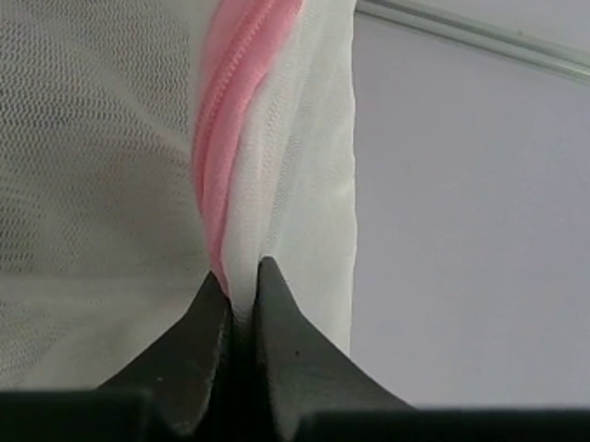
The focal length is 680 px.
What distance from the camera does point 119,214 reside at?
0.169 metres

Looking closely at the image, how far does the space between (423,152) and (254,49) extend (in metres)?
0.771

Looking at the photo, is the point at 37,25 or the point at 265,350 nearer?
the point at 265,350

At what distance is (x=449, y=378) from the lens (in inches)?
32.00

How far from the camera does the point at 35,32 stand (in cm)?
16.3

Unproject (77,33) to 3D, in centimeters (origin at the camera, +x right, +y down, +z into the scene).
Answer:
(-5.5, -4.8, 16.8)

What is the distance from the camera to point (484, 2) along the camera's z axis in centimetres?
84.9

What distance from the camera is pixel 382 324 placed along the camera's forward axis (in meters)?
0.821

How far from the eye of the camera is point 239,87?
4.83 inches

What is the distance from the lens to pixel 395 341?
0.817m

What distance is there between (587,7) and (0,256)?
2.655ft

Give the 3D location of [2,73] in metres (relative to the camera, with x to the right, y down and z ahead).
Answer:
(-0.070, -0.035, 0.156)

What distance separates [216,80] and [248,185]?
0.065ft

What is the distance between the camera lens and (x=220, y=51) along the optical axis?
0.406ft

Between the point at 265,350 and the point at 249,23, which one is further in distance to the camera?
the point at 249,23

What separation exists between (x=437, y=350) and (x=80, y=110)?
2.339 feet
